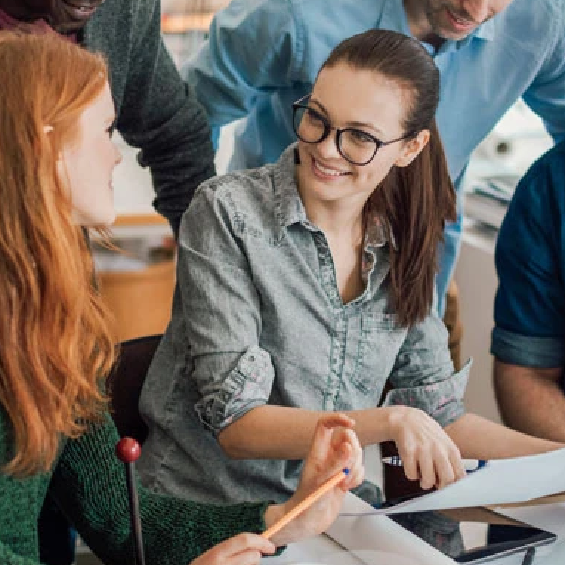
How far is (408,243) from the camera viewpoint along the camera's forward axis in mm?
1713

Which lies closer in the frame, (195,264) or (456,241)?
(195,264)

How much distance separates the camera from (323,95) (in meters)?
1.64

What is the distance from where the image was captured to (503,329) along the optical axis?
2051 millimetres

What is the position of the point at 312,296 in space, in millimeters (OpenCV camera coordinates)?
(40, 19, 1655)

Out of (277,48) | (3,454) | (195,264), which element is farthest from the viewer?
(277,48)

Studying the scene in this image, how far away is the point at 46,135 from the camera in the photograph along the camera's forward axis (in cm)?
126

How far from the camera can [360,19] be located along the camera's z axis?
6.95 feet

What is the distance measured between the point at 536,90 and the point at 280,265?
0.92 m

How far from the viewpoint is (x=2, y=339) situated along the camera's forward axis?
124 cm

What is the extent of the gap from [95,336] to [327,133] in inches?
17.4

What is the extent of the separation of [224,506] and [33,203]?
432 millimetres

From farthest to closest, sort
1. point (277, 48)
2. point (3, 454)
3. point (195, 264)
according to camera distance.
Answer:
1. point (277, 48)
2. point (195, 264)
3. point (3, 454)

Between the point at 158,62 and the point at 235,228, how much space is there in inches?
22.9

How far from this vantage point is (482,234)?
3354mm

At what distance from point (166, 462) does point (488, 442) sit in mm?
437

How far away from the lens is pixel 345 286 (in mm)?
1698

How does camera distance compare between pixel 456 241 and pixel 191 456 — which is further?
pixel 456 241

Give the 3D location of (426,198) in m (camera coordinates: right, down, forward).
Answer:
(0.20, -0.12, 1.74)

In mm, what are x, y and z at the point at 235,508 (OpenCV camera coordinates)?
(-54, 260, 1447)

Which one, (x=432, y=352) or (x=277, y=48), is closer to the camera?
(x=432, y=352)

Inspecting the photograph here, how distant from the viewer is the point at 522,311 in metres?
2.02

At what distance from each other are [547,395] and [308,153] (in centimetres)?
64
